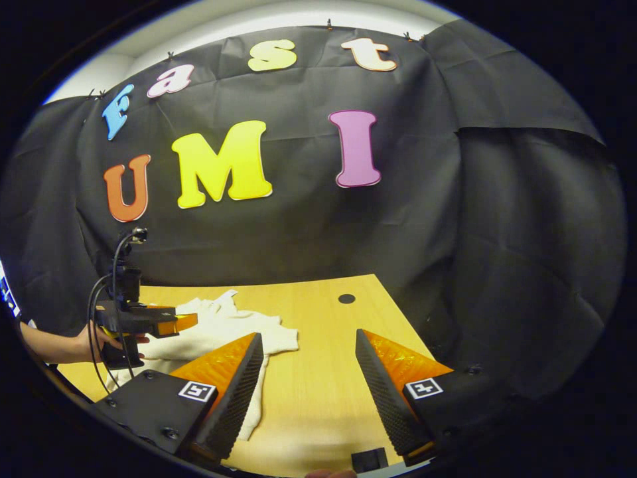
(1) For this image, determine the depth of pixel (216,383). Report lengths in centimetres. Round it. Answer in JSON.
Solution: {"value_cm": 7}
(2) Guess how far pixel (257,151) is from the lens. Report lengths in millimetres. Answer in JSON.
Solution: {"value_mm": 632}
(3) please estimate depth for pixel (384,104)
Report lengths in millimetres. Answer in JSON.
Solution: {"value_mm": 613}
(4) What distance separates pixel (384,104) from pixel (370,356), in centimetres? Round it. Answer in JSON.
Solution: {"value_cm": 85}
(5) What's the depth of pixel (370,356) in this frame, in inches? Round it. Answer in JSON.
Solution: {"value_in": 4}
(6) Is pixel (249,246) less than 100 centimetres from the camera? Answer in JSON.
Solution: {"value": true}
